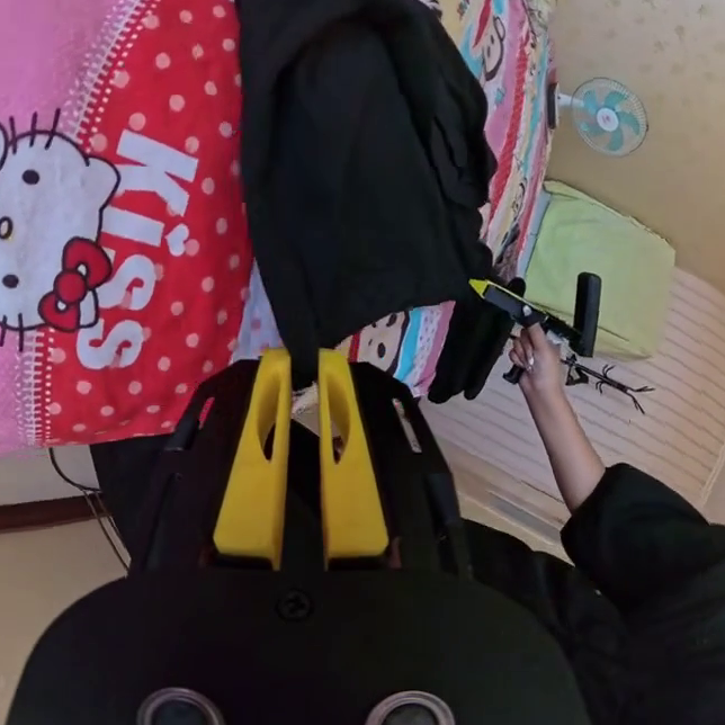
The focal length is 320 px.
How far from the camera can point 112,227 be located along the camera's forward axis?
108 mm

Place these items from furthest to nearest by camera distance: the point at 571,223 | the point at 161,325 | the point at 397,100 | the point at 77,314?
the point at 571,223 > the point at 397,100 > the point at 161,325 > the point at 77,314

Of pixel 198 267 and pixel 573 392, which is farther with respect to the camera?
pixel 573 392

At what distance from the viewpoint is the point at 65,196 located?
3.27 inches

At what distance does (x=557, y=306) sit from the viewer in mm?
2123

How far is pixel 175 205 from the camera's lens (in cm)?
13.0

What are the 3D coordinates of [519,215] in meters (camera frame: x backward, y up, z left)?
(-1.038, 0.527, -0.593)

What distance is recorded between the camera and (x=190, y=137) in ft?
0.40

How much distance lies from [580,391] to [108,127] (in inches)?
119.45

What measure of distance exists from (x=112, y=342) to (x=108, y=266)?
4.0 centimetres

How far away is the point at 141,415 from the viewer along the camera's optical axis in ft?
0.55

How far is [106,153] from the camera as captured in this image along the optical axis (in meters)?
0.09

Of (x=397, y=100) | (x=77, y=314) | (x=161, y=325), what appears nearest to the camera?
(x=77, y=314)

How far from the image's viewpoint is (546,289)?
2.14m

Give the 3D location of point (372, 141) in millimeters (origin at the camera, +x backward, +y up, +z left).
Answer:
(-225, 180, -14)

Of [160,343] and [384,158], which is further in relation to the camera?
[384,158]

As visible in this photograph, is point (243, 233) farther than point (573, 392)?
No

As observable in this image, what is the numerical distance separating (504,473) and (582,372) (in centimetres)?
119.6

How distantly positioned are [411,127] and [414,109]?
0.066ft

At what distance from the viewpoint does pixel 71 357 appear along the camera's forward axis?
0.11 m

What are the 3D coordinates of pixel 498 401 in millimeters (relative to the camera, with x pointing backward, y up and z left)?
(-2883, -360, -1285)

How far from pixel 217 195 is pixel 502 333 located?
888 mm

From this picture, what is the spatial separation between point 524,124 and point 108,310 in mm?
1107
